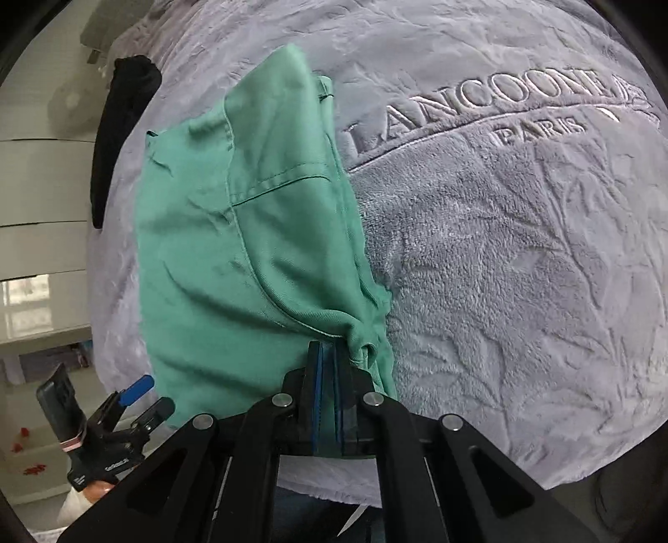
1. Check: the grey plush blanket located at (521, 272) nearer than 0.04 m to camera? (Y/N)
N
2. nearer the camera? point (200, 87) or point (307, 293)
Point (307, 293)
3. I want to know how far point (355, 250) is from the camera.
0.118 m
